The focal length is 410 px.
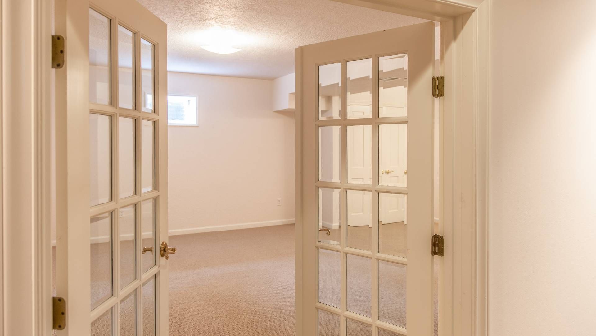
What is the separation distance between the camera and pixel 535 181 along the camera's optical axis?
1.69 m

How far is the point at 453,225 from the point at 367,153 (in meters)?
0.54

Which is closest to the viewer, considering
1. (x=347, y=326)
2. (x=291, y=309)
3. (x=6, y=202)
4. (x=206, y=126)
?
(x=6, y=202)

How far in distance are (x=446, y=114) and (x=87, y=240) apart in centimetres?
135

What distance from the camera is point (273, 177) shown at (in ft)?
24.1

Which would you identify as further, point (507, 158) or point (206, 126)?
point (206, 126)

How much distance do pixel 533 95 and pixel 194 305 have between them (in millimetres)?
3075

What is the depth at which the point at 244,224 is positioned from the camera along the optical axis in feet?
23.2

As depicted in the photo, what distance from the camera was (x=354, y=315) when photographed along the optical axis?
203cm

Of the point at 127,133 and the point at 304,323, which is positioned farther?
the point at 304,323

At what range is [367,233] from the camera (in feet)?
6.49

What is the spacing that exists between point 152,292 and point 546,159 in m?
1.78

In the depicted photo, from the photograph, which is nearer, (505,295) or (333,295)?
(505,295)

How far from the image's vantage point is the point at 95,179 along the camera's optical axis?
4.27 ft

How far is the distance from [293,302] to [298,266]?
155cm

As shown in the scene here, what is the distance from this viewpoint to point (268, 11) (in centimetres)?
342

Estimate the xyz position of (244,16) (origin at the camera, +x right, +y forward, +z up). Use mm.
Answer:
(-469, 3562, 1315)

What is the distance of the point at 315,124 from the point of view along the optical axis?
213 centimetres

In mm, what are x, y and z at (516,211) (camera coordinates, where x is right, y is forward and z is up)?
(881, 1645, -175)

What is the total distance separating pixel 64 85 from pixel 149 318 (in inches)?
43.1

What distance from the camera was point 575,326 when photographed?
6.09 feet

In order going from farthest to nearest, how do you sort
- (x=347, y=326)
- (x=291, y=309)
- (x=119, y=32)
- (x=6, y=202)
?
(x=291, y=309) > (x=347, y=326) > (x=119, y=32) > (x=6, y=202)

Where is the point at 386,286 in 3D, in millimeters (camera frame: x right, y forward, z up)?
(416, 1921, -556)
